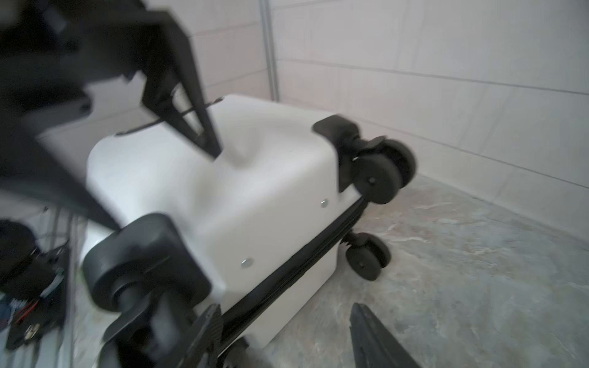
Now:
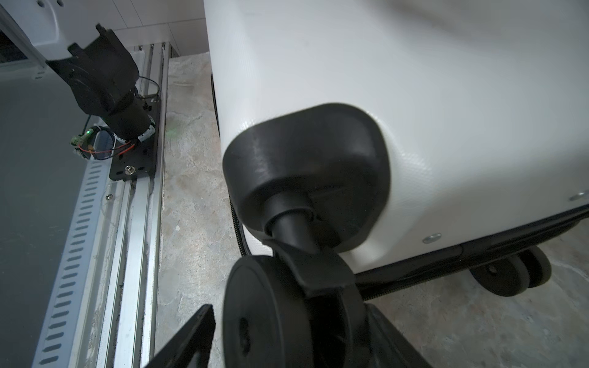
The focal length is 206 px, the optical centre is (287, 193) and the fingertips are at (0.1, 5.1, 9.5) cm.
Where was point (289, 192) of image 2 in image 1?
[126, 274]
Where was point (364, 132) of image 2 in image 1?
[160, 221]
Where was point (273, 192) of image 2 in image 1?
[114, 278]
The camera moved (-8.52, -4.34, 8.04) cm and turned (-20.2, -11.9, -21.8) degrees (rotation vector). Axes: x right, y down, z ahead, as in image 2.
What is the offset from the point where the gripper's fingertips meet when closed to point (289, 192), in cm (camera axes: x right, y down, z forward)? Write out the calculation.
In image 1: (126, 274)
Lens distortion: small
With the camera's turn undone = (126, 274) rotated by (20.2, 11.9, 21.8) degrees = (185, 146)
Shift in x = 185 - 289 = -104 px
Pixels from centre = 185 - 287 = -102 px
Depth = (focal length × move right - pixels from centre × move ahead) / shift = (206 × (-8.52) - (-102) × 8.04) / (-104) = (-1755.12 - (-820.08)) / (-104) = -935.04 / (-104) = 9.0 cm
Right of the camera = (x - centre x) × depth / focal length = (289 - 287) × 9.0 / 206 = 0.1 cm
Down from the camera = (y - centre y) × depth / focal length = (192 - 193) × 9.0 / 206 = 0.0 cm
From the fingertips = (right, down, depth) - fingertips = (0.1, 0.0, 9.0) - (0.1, 5.1, 9.5) = (0.0, -5.1, -0.5) cm
Is that point where the fingertips would close? no
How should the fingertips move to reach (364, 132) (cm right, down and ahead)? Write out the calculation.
In image 1: (160, 221)
Lens distortion: small
With the camera's turn undone = (160, 221) rotated by (20.2, 11.9, 21.8) degrees = (220, 110)
Shift in x = 220 - 364 = -144 px
Pixels from centre = 220 - 287 = -67 px
Depth = (focal length × move right - pixels from centre × move ahead) / shift = (206 × (-8.52) - (-67) × 8.04) / (-144) = (-1755.12 - (-538.68)) / (-144) = -1216.44 / (-144) = 8.4 cm
Right of the camera ≈ 3.2 cm
Down from the camera ≈ -2.3 cm
From the fingertips = (right, down, depth) - fingertips = (3.2, -2.3, 8.4) - (0.1, 5.1, 9.5) = (3.1, -7.4, -1.1) cm
Is that point where the fingertips would close? no
